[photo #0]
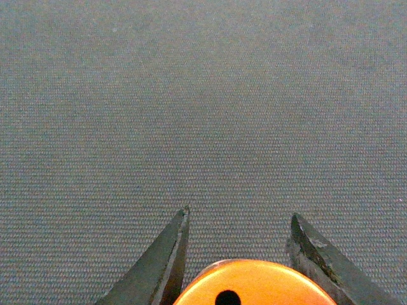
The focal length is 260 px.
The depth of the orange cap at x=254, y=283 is 2.4 inches.
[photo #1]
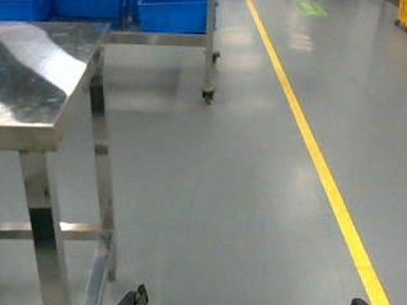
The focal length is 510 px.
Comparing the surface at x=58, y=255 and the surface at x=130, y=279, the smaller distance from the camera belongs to the surface at x=58, y=255.
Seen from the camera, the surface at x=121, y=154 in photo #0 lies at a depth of 6.4 inches.
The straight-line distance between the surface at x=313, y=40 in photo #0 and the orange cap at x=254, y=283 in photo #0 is 8.5 inches.
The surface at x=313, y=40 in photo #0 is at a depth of 8.5 inches.
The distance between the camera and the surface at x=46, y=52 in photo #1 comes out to 40.4 inches.
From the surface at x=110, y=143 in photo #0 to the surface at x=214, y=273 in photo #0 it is 5.0 inches.
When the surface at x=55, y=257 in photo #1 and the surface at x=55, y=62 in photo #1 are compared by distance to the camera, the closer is the surface at x=55, y=257 in photo #1.
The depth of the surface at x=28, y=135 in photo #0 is 6.8 inches.
